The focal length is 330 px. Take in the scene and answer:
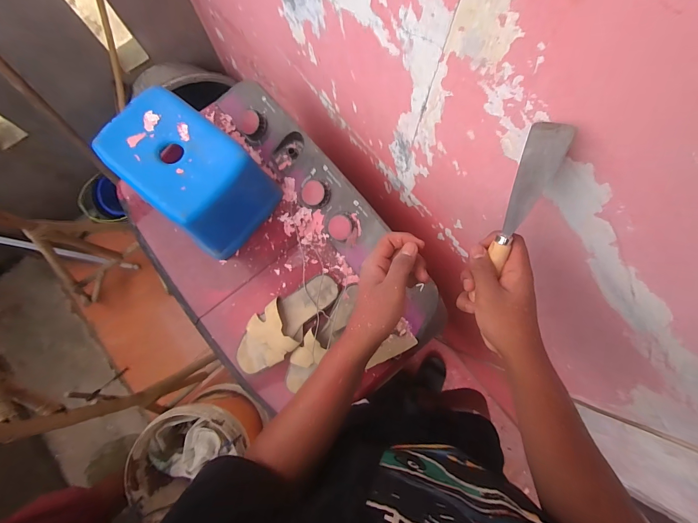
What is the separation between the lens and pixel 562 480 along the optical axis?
0.344 metres

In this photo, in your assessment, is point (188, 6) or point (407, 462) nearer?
point (407, 462)

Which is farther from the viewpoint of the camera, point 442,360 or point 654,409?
point 442,360

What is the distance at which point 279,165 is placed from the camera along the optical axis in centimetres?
73.7

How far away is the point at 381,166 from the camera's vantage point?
0.762 meters

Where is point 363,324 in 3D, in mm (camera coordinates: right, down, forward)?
(17, 72, 377)

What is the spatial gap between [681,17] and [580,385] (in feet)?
2.139

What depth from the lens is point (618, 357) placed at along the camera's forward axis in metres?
0.507

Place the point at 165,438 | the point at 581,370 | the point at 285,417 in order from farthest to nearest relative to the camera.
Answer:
the point at 165,438 > the point at 581,370 > the point at 285,417

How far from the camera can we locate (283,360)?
25.29 inches

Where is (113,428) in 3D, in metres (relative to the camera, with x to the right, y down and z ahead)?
(-1.149, 0.815, 1.628)

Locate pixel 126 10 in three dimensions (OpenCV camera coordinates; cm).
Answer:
(-78.1, -88.0, 117.1)

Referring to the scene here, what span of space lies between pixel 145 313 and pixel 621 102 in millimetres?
2059

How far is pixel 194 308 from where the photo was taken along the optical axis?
698 millimetres

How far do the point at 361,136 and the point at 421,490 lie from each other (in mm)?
650

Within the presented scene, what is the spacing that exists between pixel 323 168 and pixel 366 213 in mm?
133

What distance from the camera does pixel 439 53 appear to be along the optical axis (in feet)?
1.289

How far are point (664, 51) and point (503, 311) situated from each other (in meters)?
0.231

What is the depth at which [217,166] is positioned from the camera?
0.559 meters

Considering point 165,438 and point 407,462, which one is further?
point 165,438

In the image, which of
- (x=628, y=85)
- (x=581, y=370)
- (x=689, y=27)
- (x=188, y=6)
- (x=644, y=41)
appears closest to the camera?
(x=689, y=27)

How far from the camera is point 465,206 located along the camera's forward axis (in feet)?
1.908

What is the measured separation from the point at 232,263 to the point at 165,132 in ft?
0.895
